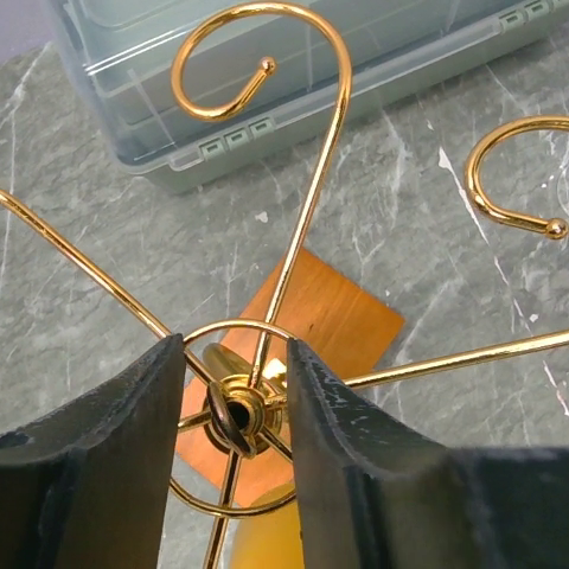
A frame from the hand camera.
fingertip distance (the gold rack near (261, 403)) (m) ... 0.02
